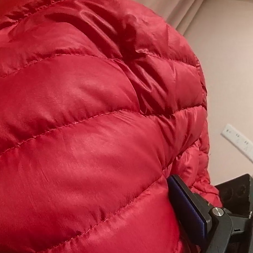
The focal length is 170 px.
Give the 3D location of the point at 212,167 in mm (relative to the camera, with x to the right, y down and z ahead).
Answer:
(533, 241, 922)

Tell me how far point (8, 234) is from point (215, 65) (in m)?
1.389

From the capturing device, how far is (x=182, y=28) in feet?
4.756

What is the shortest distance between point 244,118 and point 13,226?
1139mm

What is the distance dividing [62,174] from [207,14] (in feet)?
6.112

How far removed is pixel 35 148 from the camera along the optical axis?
0.054 meters

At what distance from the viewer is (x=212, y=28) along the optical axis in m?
1.209

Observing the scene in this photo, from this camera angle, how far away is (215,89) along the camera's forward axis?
107.1 cm

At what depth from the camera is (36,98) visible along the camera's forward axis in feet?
0.188

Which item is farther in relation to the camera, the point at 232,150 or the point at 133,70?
the point at 232,150

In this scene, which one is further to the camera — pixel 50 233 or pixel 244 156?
pixel 244 156

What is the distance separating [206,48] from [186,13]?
577 mm

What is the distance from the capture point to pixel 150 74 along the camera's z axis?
0.283 ft

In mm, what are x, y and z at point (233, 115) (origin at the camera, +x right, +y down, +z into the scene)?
(686, -72, 931)

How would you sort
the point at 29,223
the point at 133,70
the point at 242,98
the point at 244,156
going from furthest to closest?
1. the point at 242,98
2. the point at 244,156
3. the point at 133,70
4. the point at 29,223

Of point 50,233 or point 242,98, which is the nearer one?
point 50,233

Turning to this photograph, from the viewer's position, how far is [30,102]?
0.184ft

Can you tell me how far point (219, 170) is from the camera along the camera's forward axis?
88.1 centimetres

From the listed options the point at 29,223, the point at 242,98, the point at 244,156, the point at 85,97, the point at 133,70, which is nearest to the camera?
the point at 29,223

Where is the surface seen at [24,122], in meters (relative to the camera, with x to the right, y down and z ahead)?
(-0.037, -0.001, 0.054)

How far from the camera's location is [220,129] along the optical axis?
96.4 centimetres

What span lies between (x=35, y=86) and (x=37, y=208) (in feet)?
0.151

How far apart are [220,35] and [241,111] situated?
710 mm
